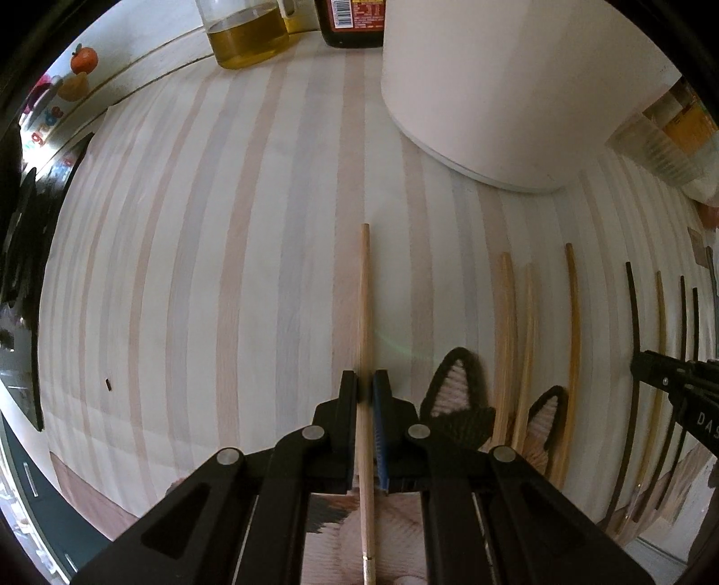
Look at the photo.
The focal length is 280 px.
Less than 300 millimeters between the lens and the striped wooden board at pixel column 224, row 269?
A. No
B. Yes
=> B
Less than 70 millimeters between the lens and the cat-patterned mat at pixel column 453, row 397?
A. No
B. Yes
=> A
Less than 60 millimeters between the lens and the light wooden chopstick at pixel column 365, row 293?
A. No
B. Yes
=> A
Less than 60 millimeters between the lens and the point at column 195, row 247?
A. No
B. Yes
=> A
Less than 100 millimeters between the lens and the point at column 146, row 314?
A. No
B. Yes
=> A
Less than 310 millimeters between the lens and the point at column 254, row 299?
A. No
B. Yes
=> B
